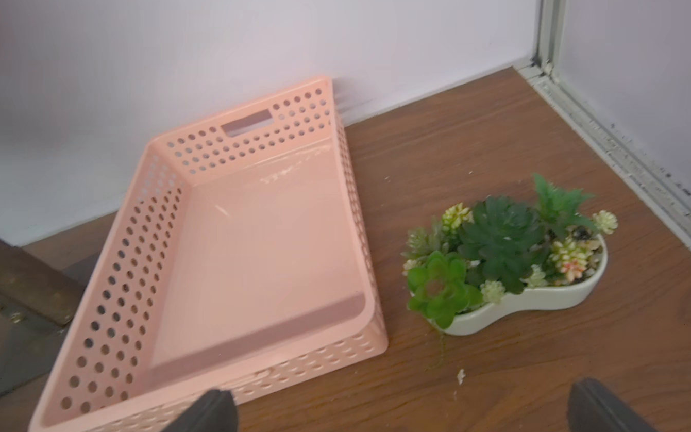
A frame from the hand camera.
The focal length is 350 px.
What is the depth separation between the spot at (523, 368) and the spot at (24, 393), the farther of the two (cm)?
17 cm
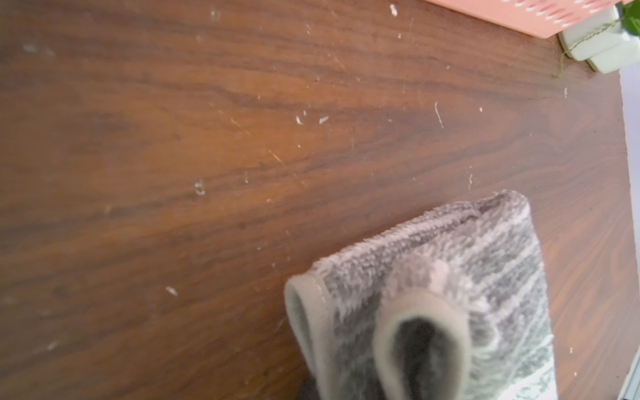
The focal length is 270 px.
What is the depth separation between the spot at (276, 380) and the spot at (327, 135), the farther of the two (cm)?
2 cm
